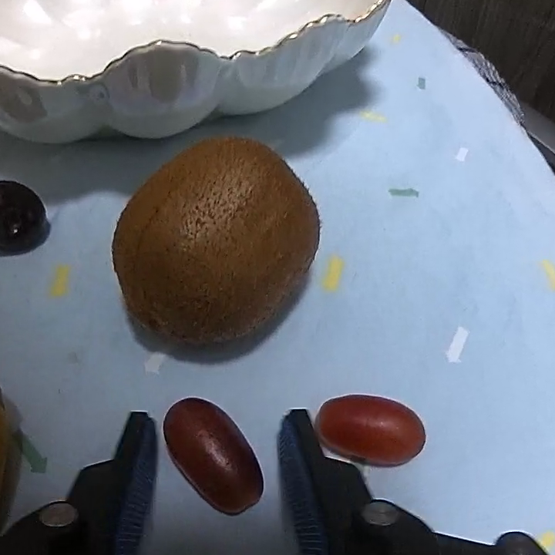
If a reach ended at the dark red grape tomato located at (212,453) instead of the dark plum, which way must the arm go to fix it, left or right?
left
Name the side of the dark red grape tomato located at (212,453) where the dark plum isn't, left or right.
right
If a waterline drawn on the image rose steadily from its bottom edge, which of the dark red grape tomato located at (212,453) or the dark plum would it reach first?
the dark red grape tomato
